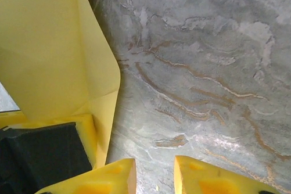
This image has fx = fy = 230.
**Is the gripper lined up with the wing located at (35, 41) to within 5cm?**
no

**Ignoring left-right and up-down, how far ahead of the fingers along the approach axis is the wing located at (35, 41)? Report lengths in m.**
It's 0.082m.

